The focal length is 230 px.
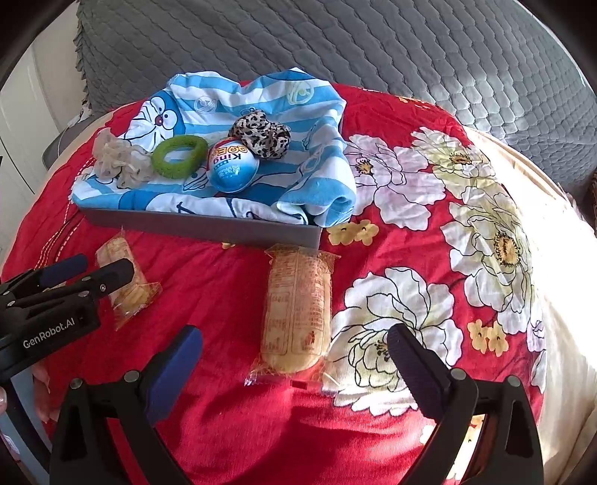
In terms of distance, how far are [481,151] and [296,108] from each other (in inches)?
12.97

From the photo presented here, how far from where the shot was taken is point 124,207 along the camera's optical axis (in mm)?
172

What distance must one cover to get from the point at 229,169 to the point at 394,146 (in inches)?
8.54

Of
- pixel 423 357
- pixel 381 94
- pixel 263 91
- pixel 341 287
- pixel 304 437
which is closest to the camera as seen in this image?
pixel 423 357

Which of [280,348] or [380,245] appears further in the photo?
[380,245]

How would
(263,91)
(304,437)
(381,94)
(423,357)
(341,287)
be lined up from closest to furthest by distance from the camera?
(423,357), (304,437), (341,287), (263,91), (381,94)

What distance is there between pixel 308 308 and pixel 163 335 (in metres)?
0.12

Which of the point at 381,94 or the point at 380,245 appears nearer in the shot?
the point at 380,245

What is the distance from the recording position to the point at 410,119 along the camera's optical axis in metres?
0.30

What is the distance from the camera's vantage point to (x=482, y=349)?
131 mm

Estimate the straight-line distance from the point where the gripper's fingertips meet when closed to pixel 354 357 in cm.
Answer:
4.9

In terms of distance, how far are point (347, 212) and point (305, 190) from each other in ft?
0.11

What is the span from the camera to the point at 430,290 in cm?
16.0

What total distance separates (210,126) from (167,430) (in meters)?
0.36

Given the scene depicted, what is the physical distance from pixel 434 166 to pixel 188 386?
346 millimetres

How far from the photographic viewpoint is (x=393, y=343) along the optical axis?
0.10 metres

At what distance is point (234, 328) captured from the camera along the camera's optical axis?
151 millimetres

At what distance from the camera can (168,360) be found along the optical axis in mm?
73

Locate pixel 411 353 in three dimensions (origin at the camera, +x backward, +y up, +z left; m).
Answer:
(-0.082, -0.041, -0.047)

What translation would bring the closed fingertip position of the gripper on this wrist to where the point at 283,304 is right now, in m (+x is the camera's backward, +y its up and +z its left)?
(-0.015, 0.006, 0.011)

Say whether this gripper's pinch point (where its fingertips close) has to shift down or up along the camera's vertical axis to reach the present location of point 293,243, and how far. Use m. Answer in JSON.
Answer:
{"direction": "up", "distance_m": 0.048}

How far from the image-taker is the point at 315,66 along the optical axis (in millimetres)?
397

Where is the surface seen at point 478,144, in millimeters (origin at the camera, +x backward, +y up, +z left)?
(-287, 212, -337)

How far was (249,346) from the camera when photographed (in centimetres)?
14.5

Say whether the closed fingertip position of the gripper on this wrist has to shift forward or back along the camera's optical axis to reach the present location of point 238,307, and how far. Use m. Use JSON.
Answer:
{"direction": "forward", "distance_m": 0.031}

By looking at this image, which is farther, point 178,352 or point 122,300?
point 122,300

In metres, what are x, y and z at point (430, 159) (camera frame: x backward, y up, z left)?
(-0.248, 0.131, -0.174)
